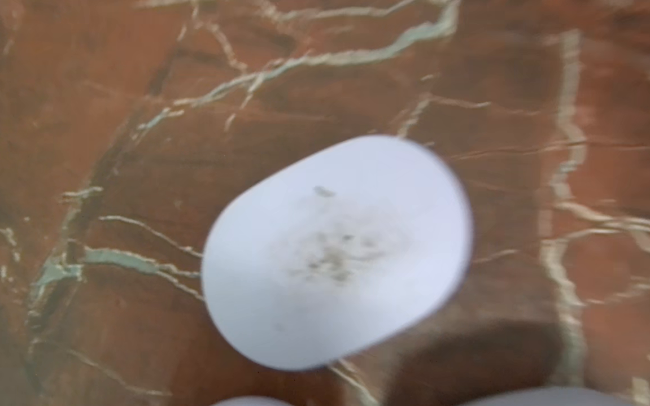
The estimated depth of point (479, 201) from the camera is 4.5 inches.
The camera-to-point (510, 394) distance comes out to 4.2 inches.
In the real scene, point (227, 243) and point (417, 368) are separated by 2.6 inches, point to point.
